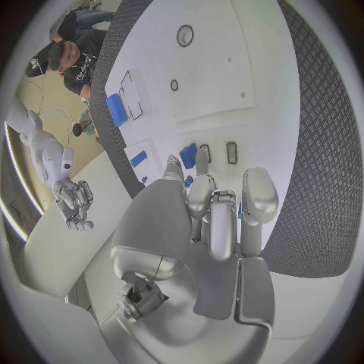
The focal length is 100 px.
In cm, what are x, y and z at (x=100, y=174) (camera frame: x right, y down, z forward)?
(-121.4, -10.9, 120.0)

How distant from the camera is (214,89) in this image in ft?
0.295

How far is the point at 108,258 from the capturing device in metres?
1.019

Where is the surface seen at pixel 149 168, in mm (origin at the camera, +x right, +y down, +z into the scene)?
(-84, -31, 247)

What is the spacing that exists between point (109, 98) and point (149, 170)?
180mm

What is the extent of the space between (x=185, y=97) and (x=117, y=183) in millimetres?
1636

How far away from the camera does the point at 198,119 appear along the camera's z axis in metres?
0.127

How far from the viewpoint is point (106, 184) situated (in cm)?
126.6

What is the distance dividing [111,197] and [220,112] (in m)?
1.672

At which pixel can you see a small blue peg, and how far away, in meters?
[188,155], 0.134 meters

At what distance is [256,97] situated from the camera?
0.074 meters

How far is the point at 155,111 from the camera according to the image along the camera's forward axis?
6.27 inches

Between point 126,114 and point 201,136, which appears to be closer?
point 201,136

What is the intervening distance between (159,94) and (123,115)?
0.122 m

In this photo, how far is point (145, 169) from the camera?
0.260 metres

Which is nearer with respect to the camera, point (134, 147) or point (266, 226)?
point (266, 226)

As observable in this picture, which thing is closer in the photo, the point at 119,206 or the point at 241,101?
the point at 241,101

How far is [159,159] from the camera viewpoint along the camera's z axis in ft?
0.724
